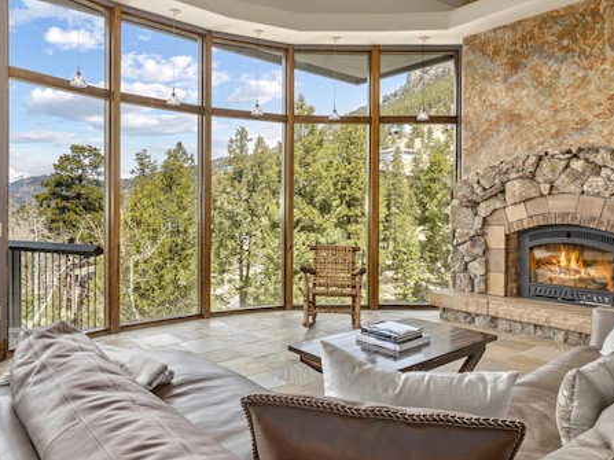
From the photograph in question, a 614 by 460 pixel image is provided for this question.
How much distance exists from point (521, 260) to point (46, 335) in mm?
5042

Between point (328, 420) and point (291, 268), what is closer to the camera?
point (328, 420)

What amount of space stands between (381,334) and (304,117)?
11.5 feet

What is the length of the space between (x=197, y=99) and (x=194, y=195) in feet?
3.40

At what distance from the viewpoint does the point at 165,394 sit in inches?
69.9

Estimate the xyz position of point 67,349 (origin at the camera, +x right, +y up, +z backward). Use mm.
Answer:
(-662, -330, -1317)

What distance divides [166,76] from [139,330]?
8.51 feet

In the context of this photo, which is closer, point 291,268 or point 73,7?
point 73,7

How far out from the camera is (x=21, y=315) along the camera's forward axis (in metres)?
3.99

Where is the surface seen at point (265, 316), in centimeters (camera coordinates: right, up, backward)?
(-47, -96, -547)

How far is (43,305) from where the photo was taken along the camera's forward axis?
415 centimetres

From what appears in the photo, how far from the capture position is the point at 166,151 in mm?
5002

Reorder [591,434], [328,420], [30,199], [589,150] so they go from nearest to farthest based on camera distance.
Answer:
[328,420], [591,434], [30,199], [589,150]

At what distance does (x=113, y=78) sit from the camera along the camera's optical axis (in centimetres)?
449

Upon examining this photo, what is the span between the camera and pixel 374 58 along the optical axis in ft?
19.3

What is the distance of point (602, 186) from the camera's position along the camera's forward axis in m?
4.68

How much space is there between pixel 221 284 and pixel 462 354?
3.17 m

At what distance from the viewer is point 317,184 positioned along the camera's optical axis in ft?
19.4

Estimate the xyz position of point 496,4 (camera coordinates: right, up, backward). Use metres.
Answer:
(1.87, 2.24, -5.05)

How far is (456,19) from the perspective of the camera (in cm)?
537

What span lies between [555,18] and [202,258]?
4269 mm

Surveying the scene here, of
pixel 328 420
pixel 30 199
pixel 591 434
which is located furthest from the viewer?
pixel 30 199

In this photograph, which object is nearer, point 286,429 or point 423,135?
point 286,429
